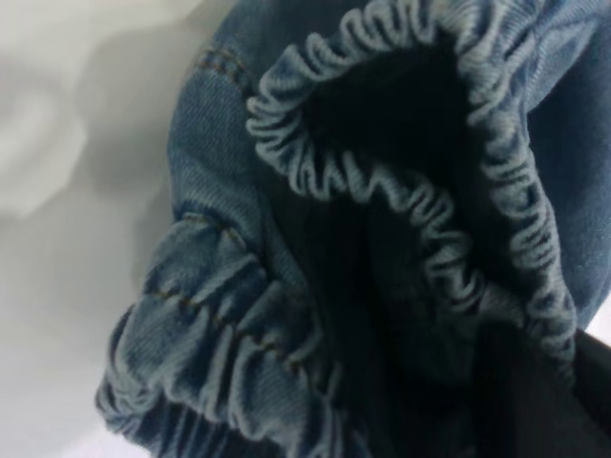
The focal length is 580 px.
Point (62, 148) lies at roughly 0.17 m from the camera.
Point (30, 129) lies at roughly 0.17 m from the camera.
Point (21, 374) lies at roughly 0.17 m from the camera.
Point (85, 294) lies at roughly 0.18 m from the camera.
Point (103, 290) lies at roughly 0.18 m from the camera.
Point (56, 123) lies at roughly 0.17 m from the camera.
